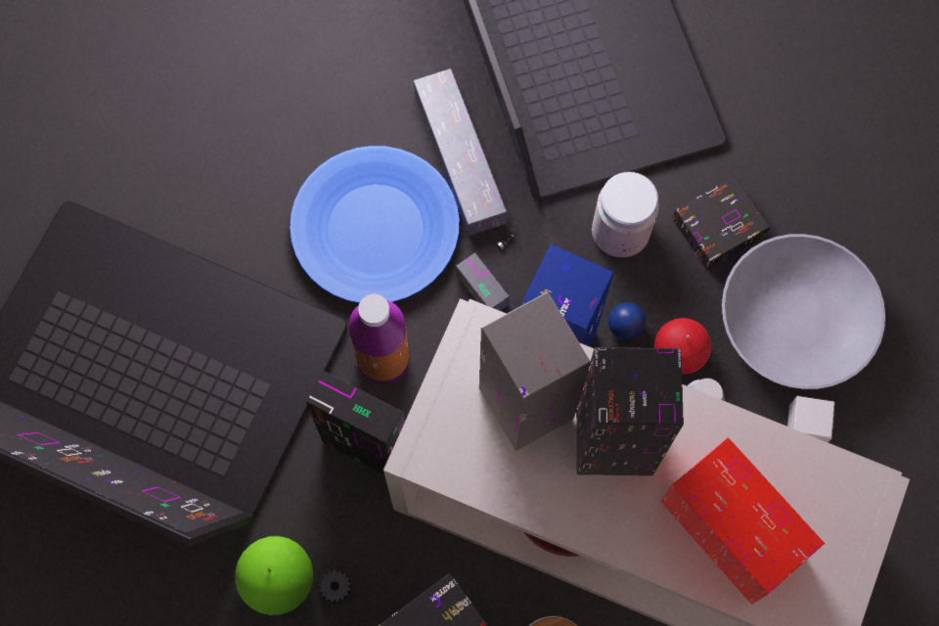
**Question:** How much distance separates the camera from the box at [354, 422] in m? Use a full sentence.
**Answer:** The box at [354, 422] appears at a camera distance of 1.41 metres.

**Question:** Camera-to-jar at [625, 214] range in m? Use a full sentence.
**Answer:** The estimated depth of the jar at [625, 214] from the camera is 1.56 metres.

**Question:** How far is the plate at [375, 224] located from the jar at [625, 214] in m? Use a full sentence.
**Answer:** As the crow flies, the plate at [375, 224] to the jar at [625, 214] is 0.29 metres.

**Question:** Please tell me whether pixel [541, 569] or pixel [767, 611] is farther from the camera. Use a full sentence.
**Answer:** Checking pixel [541, 569] against pixel [767, 611], the farther from the camera turns out to be pixel [541, 569].

**Question:** Camera distance of the plate at [375, 224] in m? Use a full sentence.
**Answer:** The plate at [375, 224] has a depth from the camera of 1.66 metres.

**Question:** Please tell me the depth of the gear at [339, 591] as seen from the camera. [m] Use a full sentence.
**Answer:** The estimated depth of the gear at [339, 591] from the camera is 1.53 metres.

**Question:** Give an estimate of the distance between the box at [354, 422] and the gear at [339, 591]. [m] Use a full sentence.
**Answer:** The straight-line distance between the box at [354, 422] and the gear at [339, 591] is 0.22 metres.

**Question:** How long would a straight line from pixel [89, 219] to pixel [339, 269] be in m? Use a full sentence.
**Answer:** Pixel [89, 219] and pixel [339, 269] are 0.29 metres apart.

